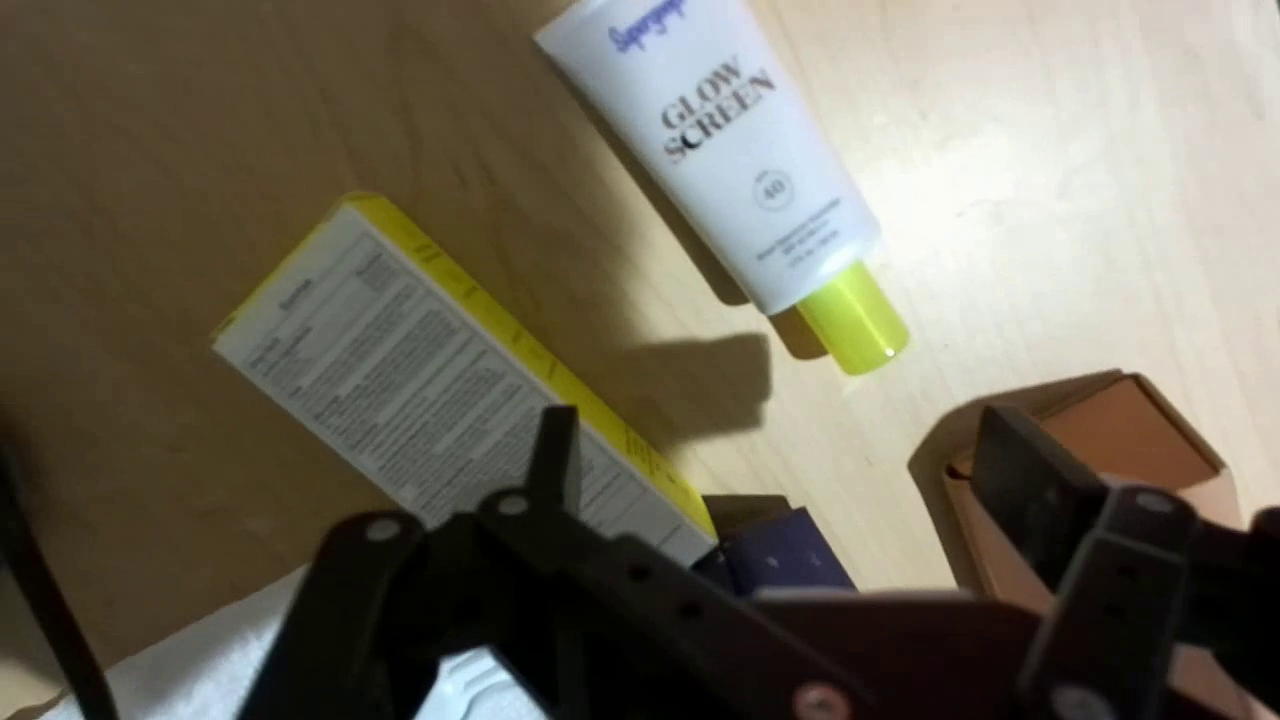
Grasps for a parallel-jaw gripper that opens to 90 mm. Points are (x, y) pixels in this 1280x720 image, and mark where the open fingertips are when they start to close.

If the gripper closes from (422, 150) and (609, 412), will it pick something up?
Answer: No

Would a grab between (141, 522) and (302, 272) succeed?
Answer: No

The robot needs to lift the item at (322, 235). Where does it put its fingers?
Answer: [[280, 252], [543, 445]]

